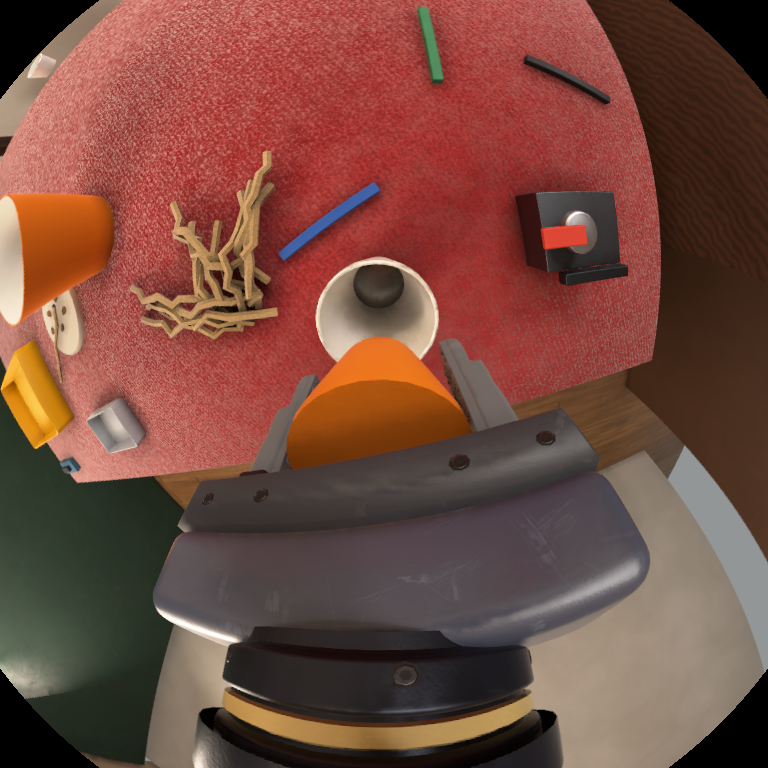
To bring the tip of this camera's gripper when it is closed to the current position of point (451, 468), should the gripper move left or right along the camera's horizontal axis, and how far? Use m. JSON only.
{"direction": "right", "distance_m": 0.016}

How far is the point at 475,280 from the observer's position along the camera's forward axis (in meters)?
0.358

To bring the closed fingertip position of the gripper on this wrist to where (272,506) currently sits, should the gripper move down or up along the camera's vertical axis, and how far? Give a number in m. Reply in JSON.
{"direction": "down", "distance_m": 0.036}

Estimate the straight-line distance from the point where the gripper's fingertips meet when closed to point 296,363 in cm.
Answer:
29.4

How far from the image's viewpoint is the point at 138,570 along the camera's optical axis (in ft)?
4.015

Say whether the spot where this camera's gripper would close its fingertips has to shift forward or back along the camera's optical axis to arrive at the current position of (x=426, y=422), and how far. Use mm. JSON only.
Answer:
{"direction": "back", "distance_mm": 65}

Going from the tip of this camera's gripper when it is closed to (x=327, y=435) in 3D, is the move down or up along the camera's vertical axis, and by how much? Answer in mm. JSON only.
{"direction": "down", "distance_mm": 23}

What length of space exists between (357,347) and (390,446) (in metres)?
0.053

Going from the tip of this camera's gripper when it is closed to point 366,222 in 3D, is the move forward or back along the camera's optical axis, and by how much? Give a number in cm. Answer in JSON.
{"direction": "forward", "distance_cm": 16.5}

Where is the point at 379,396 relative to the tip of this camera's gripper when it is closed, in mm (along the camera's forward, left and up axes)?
(-70, 0, -10)

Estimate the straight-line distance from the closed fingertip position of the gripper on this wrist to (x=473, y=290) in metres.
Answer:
0.272

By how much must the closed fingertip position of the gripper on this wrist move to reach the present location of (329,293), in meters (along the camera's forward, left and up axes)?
(0.076, 0.044, 0.071)

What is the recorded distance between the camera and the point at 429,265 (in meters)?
0.349

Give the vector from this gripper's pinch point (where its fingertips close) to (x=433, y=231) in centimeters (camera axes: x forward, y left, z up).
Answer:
(17.0, -6.5, 18.7)

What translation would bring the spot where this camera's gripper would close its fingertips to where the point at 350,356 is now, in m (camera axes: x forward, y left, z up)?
(-0.039, 0.012, 0.005)

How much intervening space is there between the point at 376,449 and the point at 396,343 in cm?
5.7

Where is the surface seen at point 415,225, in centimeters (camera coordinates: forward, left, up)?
(32.3, -4.0, 19.9)

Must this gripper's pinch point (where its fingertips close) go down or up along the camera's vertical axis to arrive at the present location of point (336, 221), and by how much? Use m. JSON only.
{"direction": "up", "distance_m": 0.196}

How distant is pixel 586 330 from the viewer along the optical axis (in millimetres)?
390

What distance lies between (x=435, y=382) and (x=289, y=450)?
5.6 centimetres
